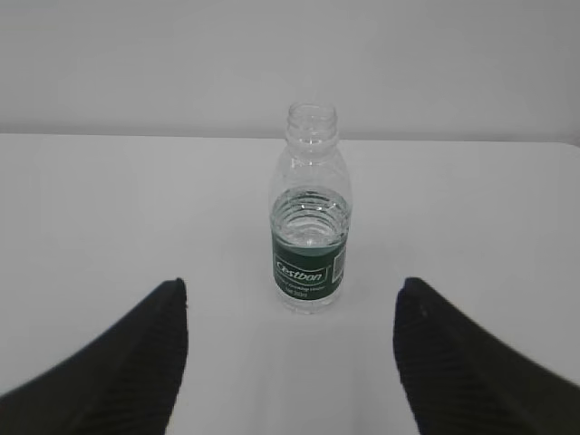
Say the depth of pixel (57, 254). I need it in centimeters. Leave out the unit.
41.7
How far away does pixel (425, 69) sit from the point where this was shot (centimeters)? Leave out the unit.
49.6
Calculate the distance from pixel (57, 254) to pixel (102, 391). I need it in centimeters. Leave out the unit.
39.5
How far away from the viewer does pixel (102, 391) sit (centimeters)? Leave out the unit.
7.0
Depth-wise, how much farther is pixel (477, 111) than pixel (471, 243) (centimeters)? Leave out the unit.
10.9
